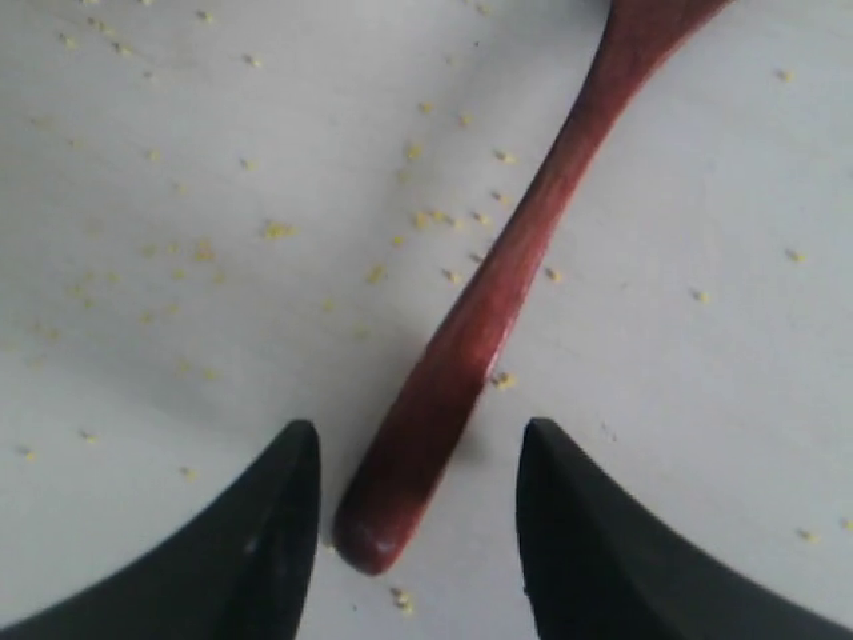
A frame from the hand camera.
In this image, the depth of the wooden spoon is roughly 13cm.
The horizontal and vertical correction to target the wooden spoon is 1cm left and 1cm down.
